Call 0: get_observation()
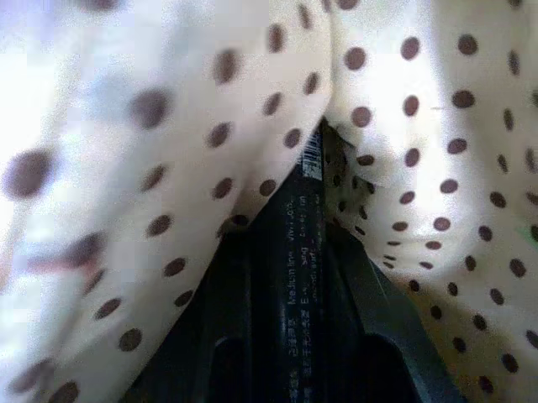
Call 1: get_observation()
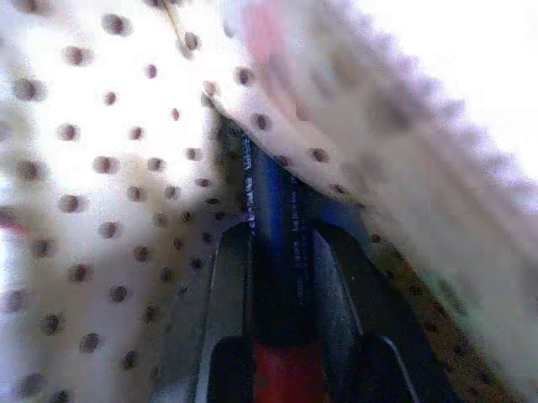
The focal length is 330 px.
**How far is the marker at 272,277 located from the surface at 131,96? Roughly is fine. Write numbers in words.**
six centimetres

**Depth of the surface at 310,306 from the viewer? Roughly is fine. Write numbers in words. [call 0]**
seven centimetres

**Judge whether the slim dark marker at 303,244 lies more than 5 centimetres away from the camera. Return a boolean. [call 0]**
true

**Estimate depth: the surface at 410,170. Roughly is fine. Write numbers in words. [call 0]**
eight centimetres

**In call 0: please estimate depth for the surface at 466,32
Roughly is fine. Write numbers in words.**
six centimetres

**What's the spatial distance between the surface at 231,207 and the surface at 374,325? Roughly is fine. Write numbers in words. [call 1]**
five centimetres

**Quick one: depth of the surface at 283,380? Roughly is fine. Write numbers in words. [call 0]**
six centimetres

